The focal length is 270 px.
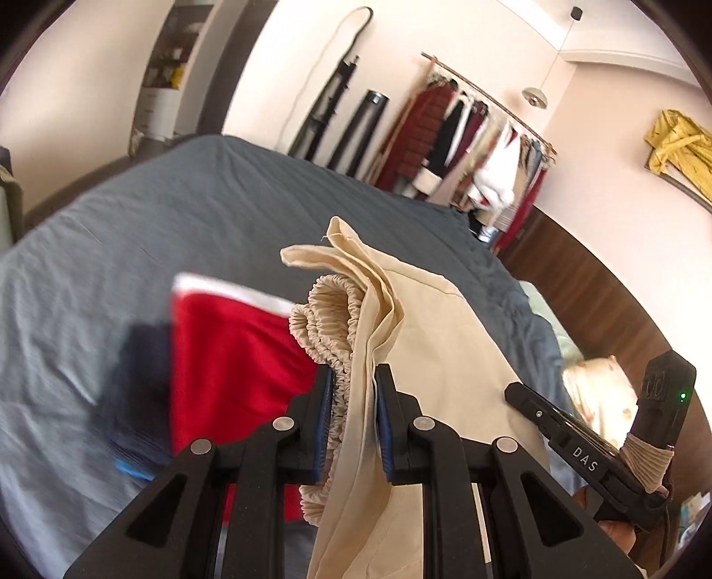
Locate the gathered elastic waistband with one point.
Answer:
(329, 321)

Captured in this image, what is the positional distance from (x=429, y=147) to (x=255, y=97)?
1149 millimetres

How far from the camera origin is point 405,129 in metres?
1.224

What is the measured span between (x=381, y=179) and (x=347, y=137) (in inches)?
14.85

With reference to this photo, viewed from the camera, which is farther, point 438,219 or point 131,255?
point 438,219

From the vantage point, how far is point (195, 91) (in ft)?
6.564

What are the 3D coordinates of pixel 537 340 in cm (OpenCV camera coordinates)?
(62.9, 12.6, 77.0)

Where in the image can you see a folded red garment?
(232,356)

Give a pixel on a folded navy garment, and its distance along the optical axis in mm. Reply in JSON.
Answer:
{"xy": [137, 382], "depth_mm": 253}

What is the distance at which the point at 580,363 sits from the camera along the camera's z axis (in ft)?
2.314

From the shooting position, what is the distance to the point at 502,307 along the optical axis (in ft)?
2.969

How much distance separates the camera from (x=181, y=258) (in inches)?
17.06

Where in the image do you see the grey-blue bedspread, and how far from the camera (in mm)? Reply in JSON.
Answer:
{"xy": [177, 214], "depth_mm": 518}

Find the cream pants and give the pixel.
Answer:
(426,338)

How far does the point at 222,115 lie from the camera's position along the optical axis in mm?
2381

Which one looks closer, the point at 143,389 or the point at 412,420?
the point at 412,420

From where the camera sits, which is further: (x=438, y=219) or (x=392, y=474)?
(x=438, y=219)

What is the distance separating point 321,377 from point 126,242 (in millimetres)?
525

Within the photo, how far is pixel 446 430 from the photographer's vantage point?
0.074m

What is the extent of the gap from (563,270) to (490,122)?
88.1 cm

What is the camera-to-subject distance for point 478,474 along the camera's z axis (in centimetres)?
6.1

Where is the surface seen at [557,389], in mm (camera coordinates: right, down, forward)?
(637, 266, 640)
